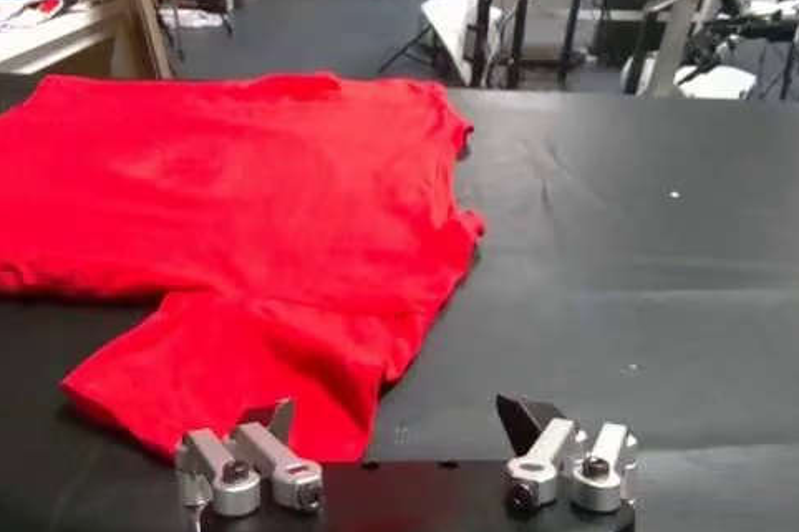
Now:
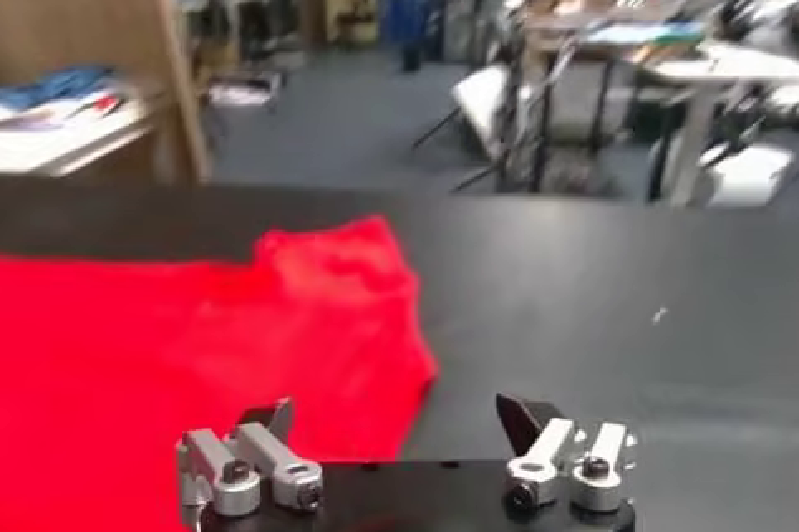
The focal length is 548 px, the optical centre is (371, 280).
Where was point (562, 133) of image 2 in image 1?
[535, 53]
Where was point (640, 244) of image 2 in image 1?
[642, 130]
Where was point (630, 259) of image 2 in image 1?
[634, 143]
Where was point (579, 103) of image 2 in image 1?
[550, 23]
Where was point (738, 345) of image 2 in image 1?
[749, 217]
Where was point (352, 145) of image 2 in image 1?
[316, 68]
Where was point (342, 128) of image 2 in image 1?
[304, 51]
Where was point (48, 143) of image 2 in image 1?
out of view
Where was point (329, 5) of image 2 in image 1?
out of view
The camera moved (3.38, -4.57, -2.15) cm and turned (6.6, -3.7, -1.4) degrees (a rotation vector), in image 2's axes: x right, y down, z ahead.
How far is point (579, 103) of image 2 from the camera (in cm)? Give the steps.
Match in image 1: (550, 23)
Lens distortion: small
With the camera's turn undone = (550, 23) rotated by (-6.6, 3.7, 1.4) degrees = (586, 96)
Disparity in x = 586 - 579 = 7 px, too small to triangulate
Estimated depth ≈ 371.2 cm
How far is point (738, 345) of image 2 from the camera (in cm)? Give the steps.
Match in image 1: (749, 217)
Lens distortion: small
With the camera's turn undone = (749, 217) rotated by (-6.6, 3.7, 1.4) degrees = (802, 289)
Disparity in x = 802 - 738 = 64 px
Pixels from centre = 802 - 371 = 431 px
Depth = (focal length · move right - pixels from centre · move ahead) / disparity = (548 · 3.38 - 431 · (-2.15)) / 64 = (1852.24 - (-926.65)) / 64 = 2778.89 / 64 = 43.4 cm
